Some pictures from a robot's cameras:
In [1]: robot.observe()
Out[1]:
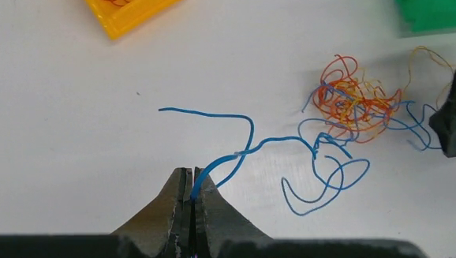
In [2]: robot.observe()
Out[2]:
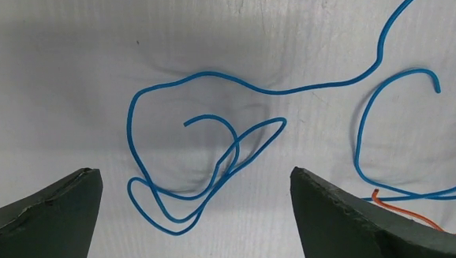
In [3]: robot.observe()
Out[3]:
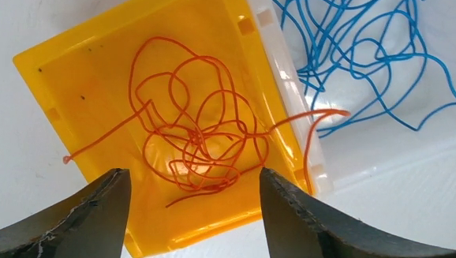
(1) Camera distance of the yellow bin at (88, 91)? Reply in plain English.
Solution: The yellow bin at (88, 91) appears at a camera distance of 221 mm.
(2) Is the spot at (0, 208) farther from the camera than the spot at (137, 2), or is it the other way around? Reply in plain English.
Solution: In this photo, of the spot at (0, 208) and the spot at (137, 2), the more distant one is the spot at (0, 208).
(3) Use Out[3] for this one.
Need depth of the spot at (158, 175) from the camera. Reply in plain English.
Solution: Seen from the camera, the spot at (158, 175) lies at a depth of 276 mm.
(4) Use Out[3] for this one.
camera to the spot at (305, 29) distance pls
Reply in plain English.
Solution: The spot at (305, 29) sits 249 mm from the camera.
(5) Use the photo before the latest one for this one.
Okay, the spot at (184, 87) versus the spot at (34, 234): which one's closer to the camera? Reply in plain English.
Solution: Of the spot at (184, 87) and the spot at (34, 234), the shallower in depth is the spot at (34, 234).
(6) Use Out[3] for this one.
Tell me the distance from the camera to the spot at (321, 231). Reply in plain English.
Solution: Seen from the camera, the spot at (321, 231) lies at a depth of 81 mm.
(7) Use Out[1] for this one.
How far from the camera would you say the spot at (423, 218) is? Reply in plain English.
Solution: The camera's distance to the spot at (423, 218) comes out to 450 mm.
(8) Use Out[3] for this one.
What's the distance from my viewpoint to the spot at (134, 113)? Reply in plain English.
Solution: The depth of the spot at (134, 113) is 257 mm.
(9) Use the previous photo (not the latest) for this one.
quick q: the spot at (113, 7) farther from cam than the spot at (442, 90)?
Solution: No.
